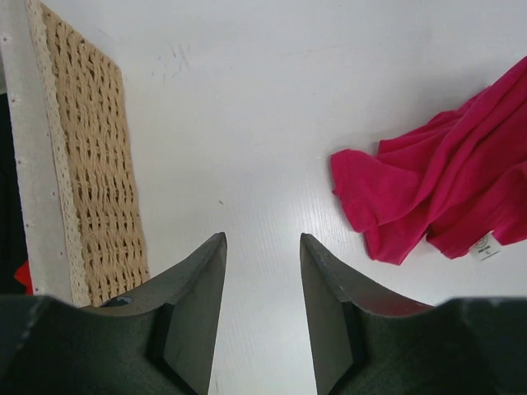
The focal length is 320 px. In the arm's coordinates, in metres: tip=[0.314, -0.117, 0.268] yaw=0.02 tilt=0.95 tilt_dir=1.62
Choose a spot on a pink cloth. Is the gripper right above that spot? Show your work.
Pink cloth: at (447, 181)
Going straight down, the gripper lands at: (273, 228)
Offset right in the image ≈ 0.177 m
Offset up in the image ≈ 0.049 m
Image right, in the arm's axes = (cos(yaw), sin(yaw)) = (cos(0.02), sin(0.02)) = (1.000, 0.020)
Image up, in the arm's axes = (-sin(yaw), cos(yaw)) = (-0.020, 1.000)
Move = offset right · image right + offset up · image up = 0.177 · (1.000, 0.020) + 0.049 · (-0.020, 1.000) = (0.176, 0.053) m
New position = tip + move = (0.314, -0.117) + (0.176, 0.053) = (0.490, -0.064) m
Distance to move = √(0.176² + 0.053²) = 0.184 m
Lined up (within 0.02 m)? 0.184 ≥ 0.02, so no
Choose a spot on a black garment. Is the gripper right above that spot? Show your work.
Black garment: at (13, 253)
Going straight down, the gripper lands at: (273, 228)
Offset right in the image ≈ -0.272 m
Offset up in the image ≈ -0.026 m
Image right, in the arm's axes = (cos(yaw), sin(yaw)) = (cos(0.02), sin(0.02)) = (1.000, 0.020)
Image up, in the arm's axes = (-sin(yaw), cos(yaw)) = (-0.020, 1.000)
Move = offset right · image right + offset up · image up = -0.272 · (1.000, 0.020) + (-0.026) · (-0.020, 1.000) = (-0.271, -0.031) m
New position = tip + move = (0.314, -0.117) + (-0.271, -0.031) = (0.043, -0.148) m
Distance to move = √((-0.271)² + (-0.031)²) = 0.273 m
Lined up (within 0.02 m)? 0.273 ≥ 0.02, so no
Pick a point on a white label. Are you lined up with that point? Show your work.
White label: at (487, 246)
Going straight down, the gripper lands at: (273, 228)
Offset right in the image ≈ 0.263 m
Offset up in the image ≈ -0.021 m
Image right, in the arm's axes = (cos(yaw), sin(yaw)) = (cos(0.02), sin(0.02)) = (1.000, 0.020)
Image up, in the arm's axes = (-sin(yaw), cos(yaw)) = (-0.020, 1.000)
Move = offset right · image right + offset up · image up = 0.263 · (1.000, 0.020) + (-0.021) · (-0.020, 1.000) = (0.263, -0.016) m
New position = tip + move = (0.314, -0.117) + (0.263, -0.016) = (0.577, -0.133) m
Distance to move = √(0.263² + (-0.016)²) = 0.263 m
Lined up (within 0.02 m)? 0.263 ≥ 0.02, so no
